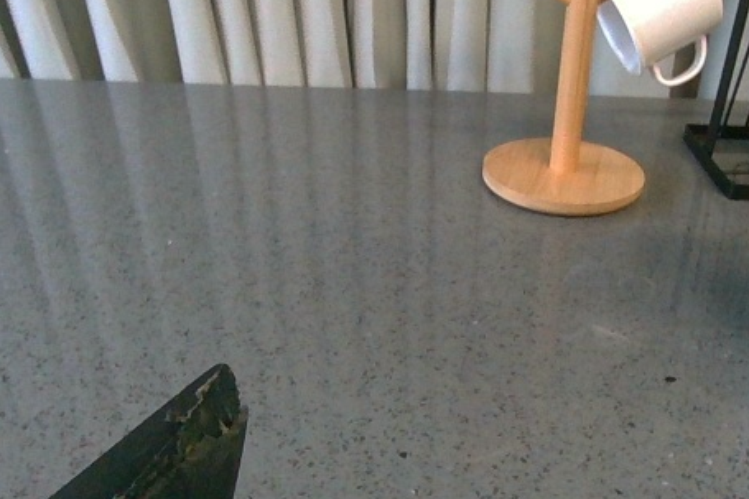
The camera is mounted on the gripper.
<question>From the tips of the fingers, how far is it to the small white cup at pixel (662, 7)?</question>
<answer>0.40 m</answer>
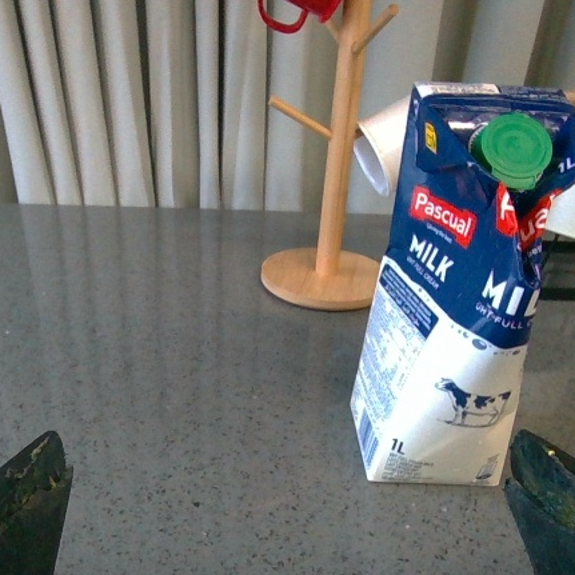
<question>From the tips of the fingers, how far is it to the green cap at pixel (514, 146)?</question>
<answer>0.19 m</answer>
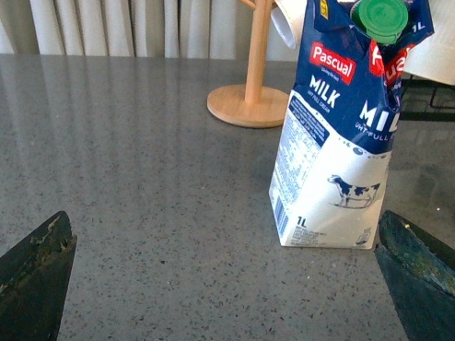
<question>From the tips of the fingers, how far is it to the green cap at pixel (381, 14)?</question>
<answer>0.19 m</answer>
